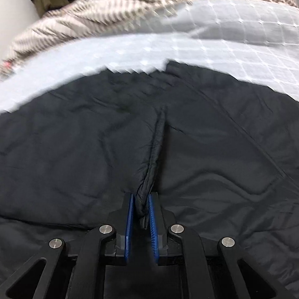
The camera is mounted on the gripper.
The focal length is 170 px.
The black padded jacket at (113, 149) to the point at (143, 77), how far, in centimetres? Best guess: 16 cm.
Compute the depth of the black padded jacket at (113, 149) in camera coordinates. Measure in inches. Maybe 7 in.
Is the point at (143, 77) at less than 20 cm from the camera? nope
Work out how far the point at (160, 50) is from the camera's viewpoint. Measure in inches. 14 in from the camera.
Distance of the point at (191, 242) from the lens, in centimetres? Around 7 cm.
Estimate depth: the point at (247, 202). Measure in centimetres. About 12 cm.
